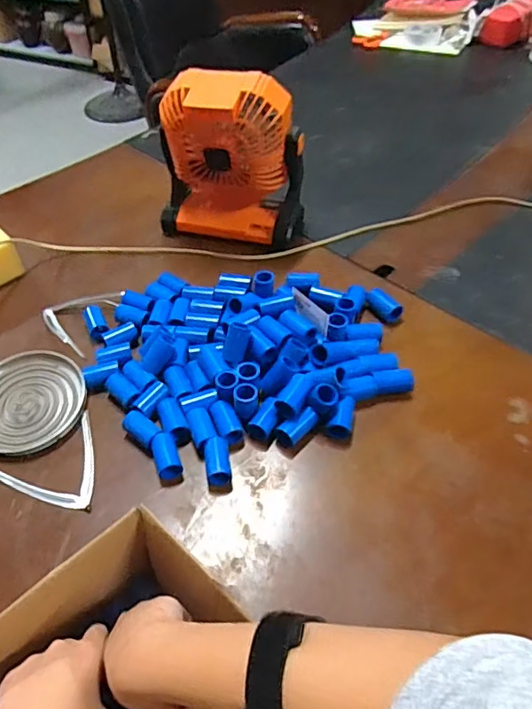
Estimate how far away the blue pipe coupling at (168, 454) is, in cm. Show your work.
Edge pixels: (160, 430), (175, 483)
Real size: about 6.1 cm
Size in the image = sqrt((175 - 160)^2 + (483 - 430)^2) = 55 px
Focal length: about 540 px
Depth = focal length * real size / size in the image = 540 * 6.1 / 55 = 59.9 cm
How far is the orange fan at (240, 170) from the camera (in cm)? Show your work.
Edge pixels: (230, 70), (230, 240)
Real size: about 25.0 cm
Size in the image = 240 - 70 = 170 px
Depth = focal length * real size / size in the image = 540 * 25.0 / 170 = 79.4 cm
